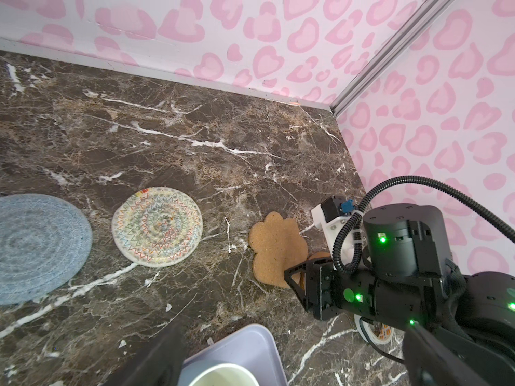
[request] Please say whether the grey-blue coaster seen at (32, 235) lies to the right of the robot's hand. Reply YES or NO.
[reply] NO.
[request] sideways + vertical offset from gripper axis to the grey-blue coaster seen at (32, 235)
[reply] Left 0.267 metres, then down 0.046 metres.
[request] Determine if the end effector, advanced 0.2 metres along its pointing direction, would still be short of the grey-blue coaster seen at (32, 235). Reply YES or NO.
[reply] NO.
